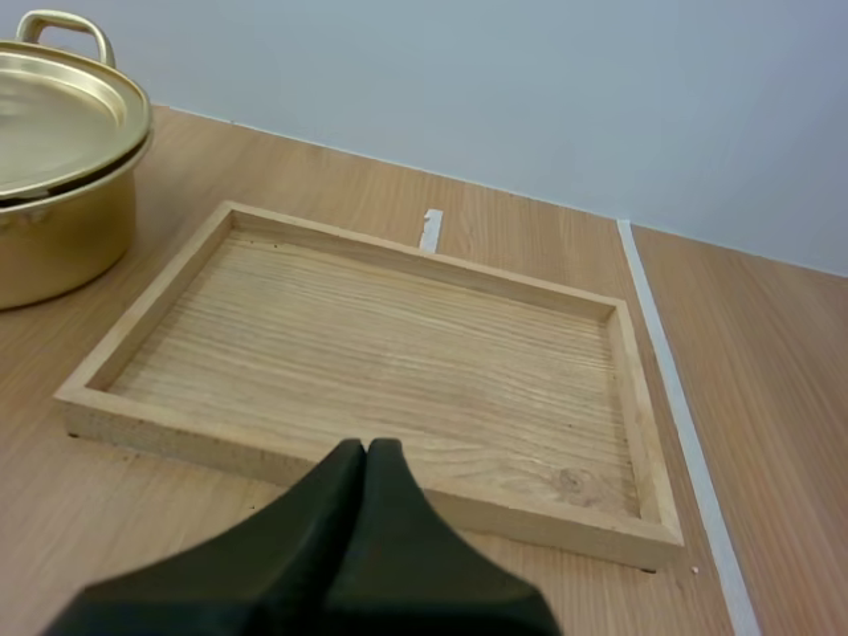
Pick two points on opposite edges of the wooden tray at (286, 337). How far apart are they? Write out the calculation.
True size ≈ 26.0 cm
Edges: (126, 311), (658, 440)
Apparent size = sqrt((658 - 126)^2 + (440 - 311)^2) = 547 px
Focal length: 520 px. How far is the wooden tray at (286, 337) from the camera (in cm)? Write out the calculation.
Distance from the camera = focal length * true size / apparent size = 520 * 26.0 / 547 = 24.7 cm
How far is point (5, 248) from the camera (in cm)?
22.5
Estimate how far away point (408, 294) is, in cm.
31.1
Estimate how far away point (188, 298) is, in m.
0.273
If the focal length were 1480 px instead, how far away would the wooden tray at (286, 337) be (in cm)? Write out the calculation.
Distance from the camera = focal length * true size / apparent size = 1480 * 26.0 / 547 = 70.3 cm
